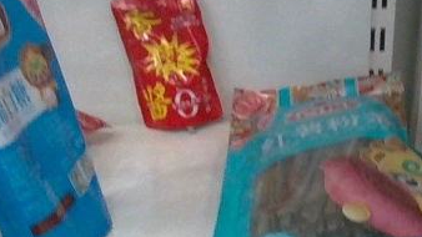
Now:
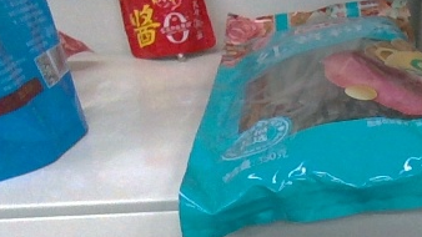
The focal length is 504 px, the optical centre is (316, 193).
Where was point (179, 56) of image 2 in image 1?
[189, 128]
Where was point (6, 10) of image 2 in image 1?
[45, 137]
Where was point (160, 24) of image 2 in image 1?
[171, 100]
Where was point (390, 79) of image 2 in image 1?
[382, 193]
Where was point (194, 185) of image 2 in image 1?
out of view
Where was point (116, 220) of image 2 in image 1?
out of view
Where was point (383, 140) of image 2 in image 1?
out of view
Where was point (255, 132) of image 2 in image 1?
out of view
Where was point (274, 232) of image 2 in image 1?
out of view
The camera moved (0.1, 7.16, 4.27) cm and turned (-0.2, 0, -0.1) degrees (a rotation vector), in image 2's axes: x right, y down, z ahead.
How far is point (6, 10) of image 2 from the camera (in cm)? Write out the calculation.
In image 1: (45, 137)
Lens distortion: small
Corrected for the turn = (45, 137) rotated by (0.2, 0, 0.1) degrees = (45, 135)
Shift in y = 135 - 10 = 125 px
Pixels from centre = 135 - 193 = -58 px
Depth = (focal length · move down - pixels from centre · move ahead) / shift = (504 · 7.16 - (-58) · 4.27) / 125 = (3608.64 - (-247.66)) / 125 = 3856.3 / 125 = 30.9 cm
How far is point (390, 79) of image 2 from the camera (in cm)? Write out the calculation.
In image 1: (382, 193)
Lens distortion: small
Corrected for the turn = (382, 193) rotated by (0.2, 0, 0.1) degrees = (382, 191)
Shift in y = 191 - 79 = 112 px
Pixels from centre = 191 - 193 = -2 px
Depth = (focal length · move down - pixels from centre · move ahead) / shift = (504 · 7.16 - (-2) · 4.27) / 112 = (3608.64 - (-8.54)) / 112 = 3617.18 / 112 = 32.3 cm
